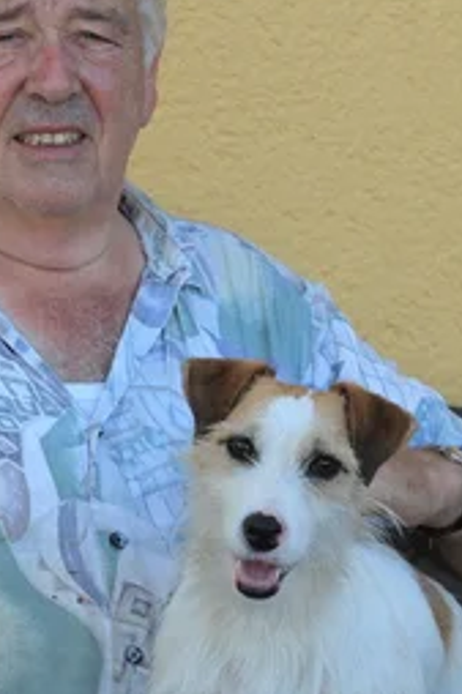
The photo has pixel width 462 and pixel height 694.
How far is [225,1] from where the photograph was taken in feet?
11.3

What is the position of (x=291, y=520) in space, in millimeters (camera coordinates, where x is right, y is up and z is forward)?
(66, -191, 2415)

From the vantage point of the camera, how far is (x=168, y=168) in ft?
11.2

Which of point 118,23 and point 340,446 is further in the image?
point 118,23

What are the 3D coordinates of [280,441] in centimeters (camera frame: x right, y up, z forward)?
(6, -11, 249)

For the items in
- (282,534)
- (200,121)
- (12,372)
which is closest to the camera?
(282,534)

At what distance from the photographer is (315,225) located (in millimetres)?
3507

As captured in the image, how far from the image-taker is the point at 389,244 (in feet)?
11.7

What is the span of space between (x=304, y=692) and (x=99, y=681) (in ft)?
1.01

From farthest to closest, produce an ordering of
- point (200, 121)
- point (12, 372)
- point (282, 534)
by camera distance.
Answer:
point (200, 121) > point (12, 372) > point (282, 534)

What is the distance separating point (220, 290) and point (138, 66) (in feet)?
1.08

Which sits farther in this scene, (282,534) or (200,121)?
(200,121)

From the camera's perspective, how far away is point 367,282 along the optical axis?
355 cm

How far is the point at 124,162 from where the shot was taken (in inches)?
120

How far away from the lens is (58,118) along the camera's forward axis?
297 centimetres

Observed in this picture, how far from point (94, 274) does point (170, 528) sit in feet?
1.27

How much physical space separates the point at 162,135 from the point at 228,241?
309mm

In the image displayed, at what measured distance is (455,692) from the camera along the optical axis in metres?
2.81

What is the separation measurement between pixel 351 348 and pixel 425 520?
33 centimetres

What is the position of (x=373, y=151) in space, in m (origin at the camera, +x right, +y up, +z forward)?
(0.23, 0.31, 3.53)

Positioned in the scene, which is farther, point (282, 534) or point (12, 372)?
point (12, 372)

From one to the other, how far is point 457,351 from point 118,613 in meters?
0.98

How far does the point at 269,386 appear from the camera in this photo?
2.55 metres
